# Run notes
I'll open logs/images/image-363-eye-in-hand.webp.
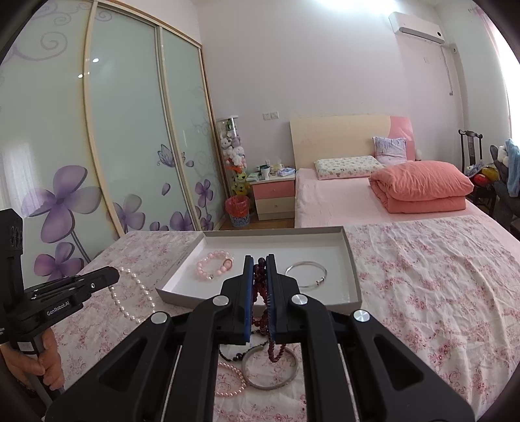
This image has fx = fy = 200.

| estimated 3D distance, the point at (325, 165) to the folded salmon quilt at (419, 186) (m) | 1.0 |
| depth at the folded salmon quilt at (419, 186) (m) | 0.9 |
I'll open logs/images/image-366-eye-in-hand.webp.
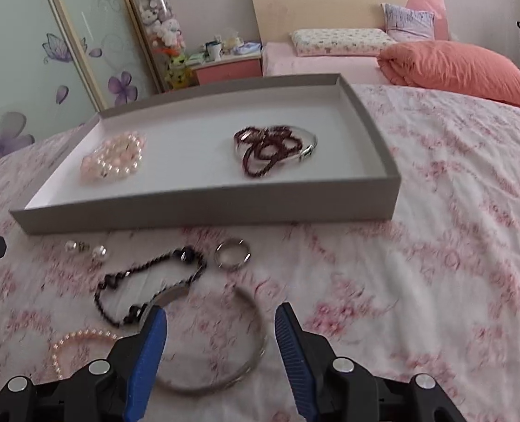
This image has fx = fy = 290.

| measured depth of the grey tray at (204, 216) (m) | 0.2 |
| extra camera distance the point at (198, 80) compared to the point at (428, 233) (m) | 1.7 |
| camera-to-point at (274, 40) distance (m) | 1.8 |
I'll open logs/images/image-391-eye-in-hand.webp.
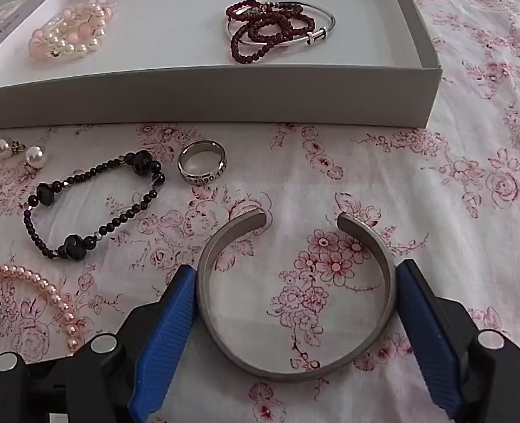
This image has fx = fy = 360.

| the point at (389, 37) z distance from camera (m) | 0.2 |
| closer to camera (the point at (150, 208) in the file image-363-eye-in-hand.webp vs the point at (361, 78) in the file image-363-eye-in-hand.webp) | point at (150, 208) in the file image-363-eye-in-hand.webp |
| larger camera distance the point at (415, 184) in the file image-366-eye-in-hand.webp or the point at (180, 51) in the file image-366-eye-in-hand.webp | point at (180, 51) in the file image-366-eye-in-hand.webp |
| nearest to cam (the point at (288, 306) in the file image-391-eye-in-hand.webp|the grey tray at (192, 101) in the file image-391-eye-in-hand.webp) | point at (288, 306) in the file image-391-eye-in-hand.webp |
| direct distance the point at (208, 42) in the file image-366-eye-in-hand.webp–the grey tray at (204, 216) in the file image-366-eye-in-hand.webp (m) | 2.2 |
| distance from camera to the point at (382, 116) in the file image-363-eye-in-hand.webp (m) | 1.8 |
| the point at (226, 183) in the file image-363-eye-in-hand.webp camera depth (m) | 2.5 |
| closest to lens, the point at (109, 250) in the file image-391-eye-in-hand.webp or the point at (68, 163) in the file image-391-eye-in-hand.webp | point at (109, 250) in the file image-391-eye-in-hand.webp |
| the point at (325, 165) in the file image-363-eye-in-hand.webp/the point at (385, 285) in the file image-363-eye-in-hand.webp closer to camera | point at (385, 285) in the file image-363-eye-in-hand.webp |
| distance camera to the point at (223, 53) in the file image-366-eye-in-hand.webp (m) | 1.8 |
